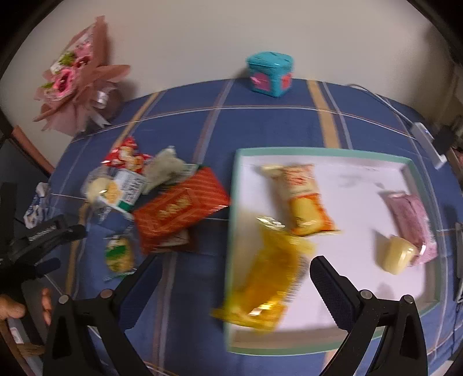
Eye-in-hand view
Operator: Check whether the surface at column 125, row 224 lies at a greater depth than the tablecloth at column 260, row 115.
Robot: no
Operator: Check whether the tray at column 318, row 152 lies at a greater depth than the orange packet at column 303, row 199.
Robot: yes
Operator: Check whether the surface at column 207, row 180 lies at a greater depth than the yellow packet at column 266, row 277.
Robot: yes
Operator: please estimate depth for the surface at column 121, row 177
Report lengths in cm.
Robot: 22.0cm
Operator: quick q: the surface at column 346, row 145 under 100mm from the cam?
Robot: no
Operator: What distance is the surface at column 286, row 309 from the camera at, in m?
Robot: 0.153m
